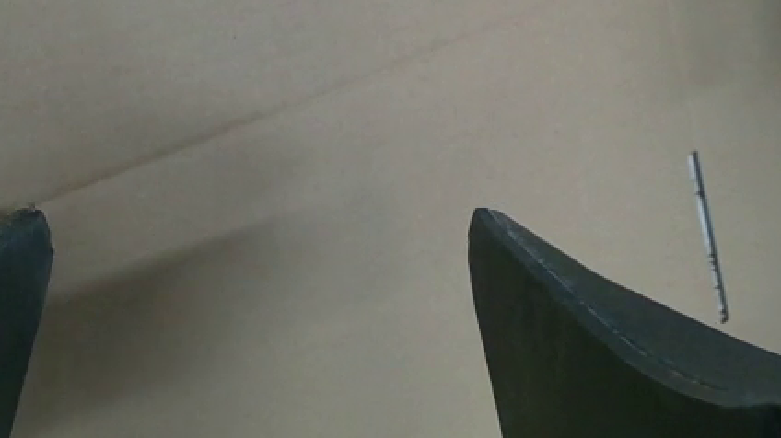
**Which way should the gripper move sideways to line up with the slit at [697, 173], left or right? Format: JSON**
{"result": "right"}

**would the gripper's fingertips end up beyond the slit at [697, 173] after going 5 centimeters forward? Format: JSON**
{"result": false}

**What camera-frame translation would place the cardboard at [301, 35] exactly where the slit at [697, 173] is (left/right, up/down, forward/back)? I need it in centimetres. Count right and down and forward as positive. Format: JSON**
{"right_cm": 12.7, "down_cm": 3.6, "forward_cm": 6.8}

